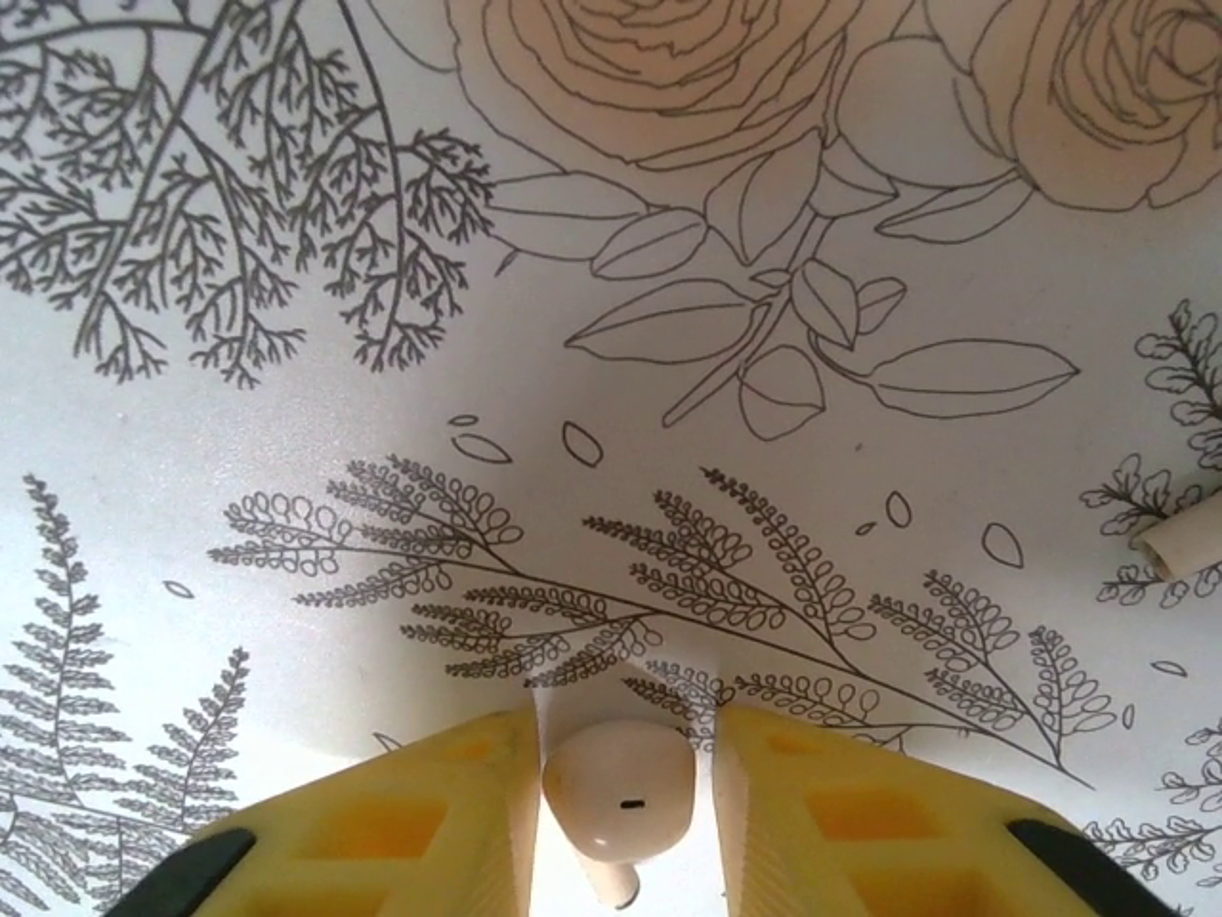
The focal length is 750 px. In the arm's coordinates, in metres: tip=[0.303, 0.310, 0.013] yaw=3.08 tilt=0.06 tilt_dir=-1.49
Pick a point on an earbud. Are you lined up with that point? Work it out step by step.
Earbud: pixel (619, 793)
Going straight down, the gripper lands at: (626, 742)
Error right in the image ≈ 0.000 m
Error up in the image ≈ -0.001 m
Image right, in the arm's axes = (cos(yaw), sin(yaw)) = (cos(3.08), sin(3.08)) = (-0.998, 0.062)
Image up, in the arm's axes = (-sin(yaw), cos(yaw)) = (-0.062, -0.998)
Move = error right * image right + error up * image up = 0.000 * (-0.998, 0.062) + (-0.001) * (-0.062, -0.998) = (0.000, 0.001) m
New position = tip + move = (0.303, 0.310) + (0.000, 0.001) = (0.303, 0.311) m
Length of the move = sqrt(0.000^2 + 0.001^2) = 0.001 m
Lined up (within 0.02 m)? 0.001 < 0.02, so yes
